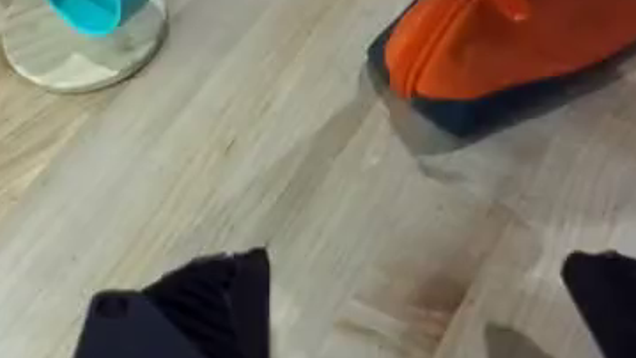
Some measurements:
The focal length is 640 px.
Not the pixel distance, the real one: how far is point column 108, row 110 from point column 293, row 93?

My estimate is 10.7 cm.

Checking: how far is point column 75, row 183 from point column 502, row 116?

~23.5 cm

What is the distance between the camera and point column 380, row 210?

It's about 33.5 cm away.

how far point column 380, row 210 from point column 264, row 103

My estimate is 9.2 cm.

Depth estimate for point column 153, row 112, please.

Around 36.7 cm.

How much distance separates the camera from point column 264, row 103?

It's 36.8 cm away.

